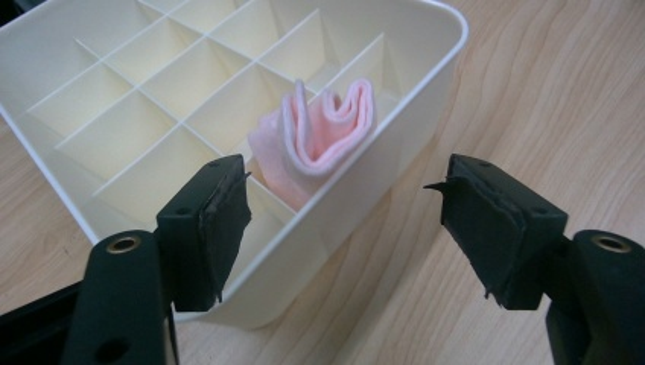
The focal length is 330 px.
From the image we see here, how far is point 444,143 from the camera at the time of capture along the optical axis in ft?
0.72

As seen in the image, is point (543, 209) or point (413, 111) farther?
point (413, 111)

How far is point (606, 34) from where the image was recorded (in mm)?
247

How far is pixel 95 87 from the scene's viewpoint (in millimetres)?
254

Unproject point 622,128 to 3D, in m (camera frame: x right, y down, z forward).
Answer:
(0.188, -0.034, 0.205)

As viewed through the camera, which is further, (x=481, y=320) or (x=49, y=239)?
(x=49, y=239)

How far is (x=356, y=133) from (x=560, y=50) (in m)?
0.21

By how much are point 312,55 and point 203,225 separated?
213 millimetres

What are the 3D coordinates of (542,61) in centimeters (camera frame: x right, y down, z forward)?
(16.3, -9.0, 24.3)

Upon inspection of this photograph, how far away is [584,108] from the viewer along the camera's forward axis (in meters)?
0.22

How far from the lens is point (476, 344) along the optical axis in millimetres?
158

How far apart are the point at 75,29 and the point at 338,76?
236mm

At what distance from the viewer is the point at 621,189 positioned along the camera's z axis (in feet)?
0.61

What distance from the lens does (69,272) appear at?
217mm

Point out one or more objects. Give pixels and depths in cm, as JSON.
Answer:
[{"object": "pink folded cloth", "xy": [323, 133], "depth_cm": 15.2}]

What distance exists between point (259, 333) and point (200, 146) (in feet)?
0.39

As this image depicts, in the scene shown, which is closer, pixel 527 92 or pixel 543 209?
pixel 543 209

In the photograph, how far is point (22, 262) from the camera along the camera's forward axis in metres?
0.23
